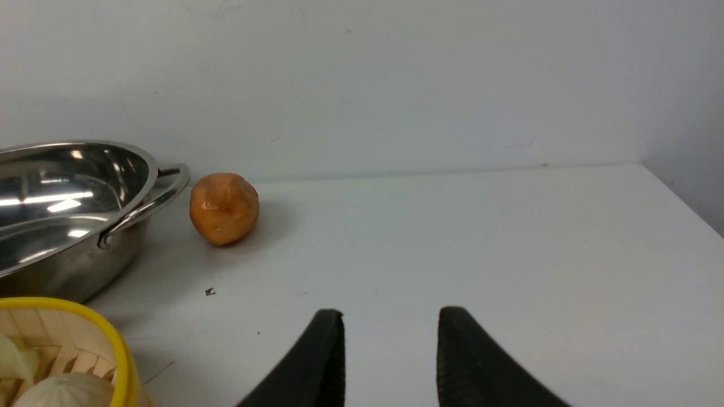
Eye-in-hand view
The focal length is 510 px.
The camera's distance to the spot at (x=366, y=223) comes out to 0.507 m.
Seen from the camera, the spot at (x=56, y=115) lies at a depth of 0.569 m.
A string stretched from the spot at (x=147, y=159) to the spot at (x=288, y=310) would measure 0.212 m.
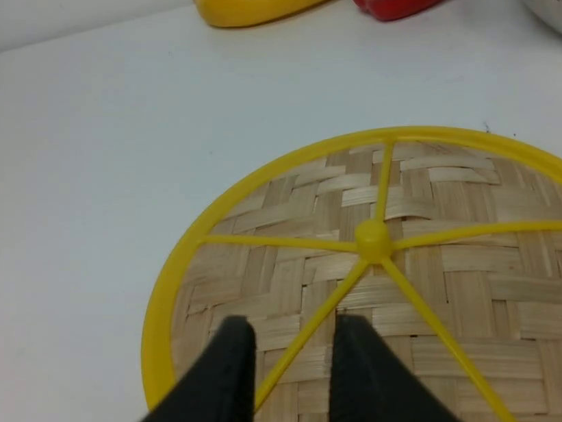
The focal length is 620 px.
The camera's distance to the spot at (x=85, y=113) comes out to 0.460 m.
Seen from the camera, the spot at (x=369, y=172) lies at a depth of 0.310 m.
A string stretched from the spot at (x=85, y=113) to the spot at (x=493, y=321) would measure 0.340 m.
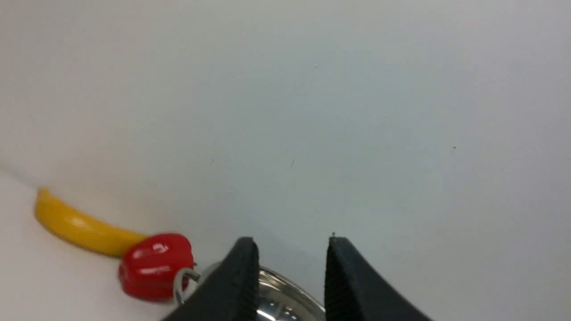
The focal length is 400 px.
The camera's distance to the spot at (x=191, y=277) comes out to 0.481 m.
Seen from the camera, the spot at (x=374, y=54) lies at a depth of 0.553 m.
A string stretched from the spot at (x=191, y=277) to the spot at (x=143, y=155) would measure 0.180 m.
